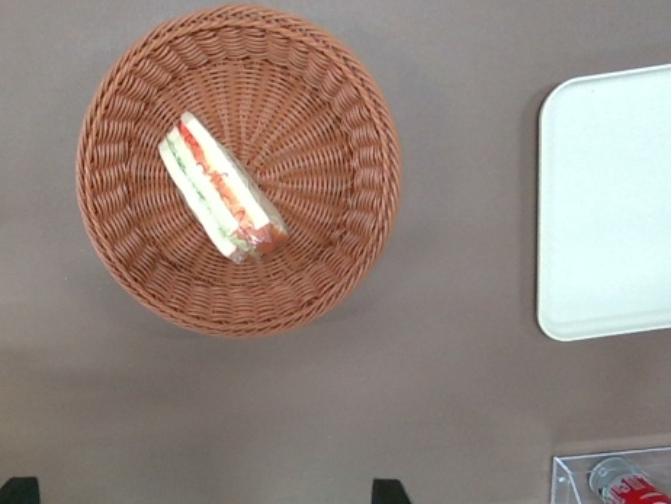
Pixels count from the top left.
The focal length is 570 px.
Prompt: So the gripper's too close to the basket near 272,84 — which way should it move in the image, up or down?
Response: down

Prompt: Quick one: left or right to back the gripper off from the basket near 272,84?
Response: left

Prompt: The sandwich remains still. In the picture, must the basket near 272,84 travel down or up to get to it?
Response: down

